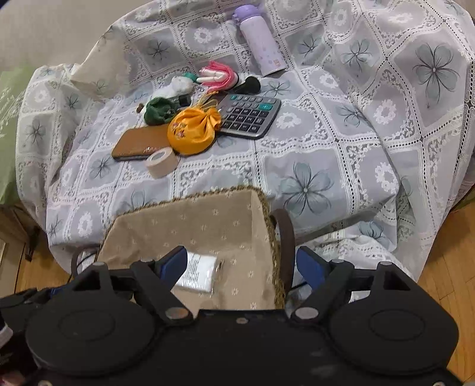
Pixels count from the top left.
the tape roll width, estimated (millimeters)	48
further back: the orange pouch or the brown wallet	brown wallet
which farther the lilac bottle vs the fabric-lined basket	lilac bottle
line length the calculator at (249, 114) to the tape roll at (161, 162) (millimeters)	169
